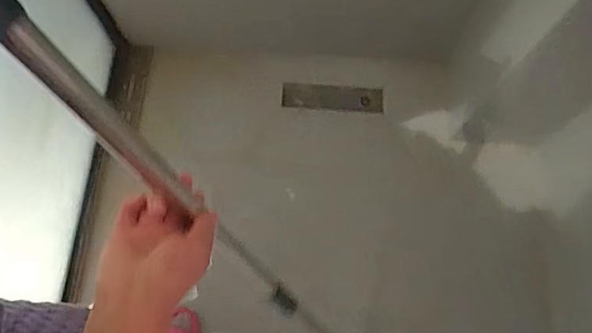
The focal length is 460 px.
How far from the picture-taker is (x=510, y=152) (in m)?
1.273

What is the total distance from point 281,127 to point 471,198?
23.47 inches

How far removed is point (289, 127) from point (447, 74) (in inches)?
19.16

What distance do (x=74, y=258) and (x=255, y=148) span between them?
58.8 cm

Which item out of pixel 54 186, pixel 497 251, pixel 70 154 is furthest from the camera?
pixel 497 251

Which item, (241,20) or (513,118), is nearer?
(513,118)

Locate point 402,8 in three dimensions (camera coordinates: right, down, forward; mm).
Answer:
(303, -450, 1306)

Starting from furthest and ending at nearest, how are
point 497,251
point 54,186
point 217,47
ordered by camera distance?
point 217,47 → point 497,251 → point 54,186

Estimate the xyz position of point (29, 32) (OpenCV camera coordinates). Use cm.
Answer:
(-14.2, -7.2, 23.8)

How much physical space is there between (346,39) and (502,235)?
72.2 centimetres

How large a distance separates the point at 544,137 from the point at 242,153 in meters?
0.830

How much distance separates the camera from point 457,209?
4.486ft

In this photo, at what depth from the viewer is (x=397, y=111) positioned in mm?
1457

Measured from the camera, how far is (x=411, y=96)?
141.8cm

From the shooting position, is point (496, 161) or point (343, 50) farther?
point (343, 50)

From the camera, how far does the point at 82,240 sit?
1.232 meters

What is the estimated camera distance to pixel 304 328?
122.3 centimetres

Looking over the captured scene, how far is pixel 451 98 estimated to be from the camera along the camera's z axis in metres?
1.351

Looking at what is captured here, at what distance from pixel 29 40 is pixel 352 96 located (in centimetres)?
122.8

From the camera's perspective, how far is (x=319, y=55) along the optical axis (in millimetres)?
1444

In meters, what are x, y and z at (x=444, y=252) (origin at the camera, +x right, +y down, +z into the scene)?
(0.430, 0.250, 1.357)

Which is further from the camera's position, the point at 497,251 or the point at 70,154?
the point at 497,251

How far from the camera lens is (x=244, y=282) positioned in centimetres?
121.0
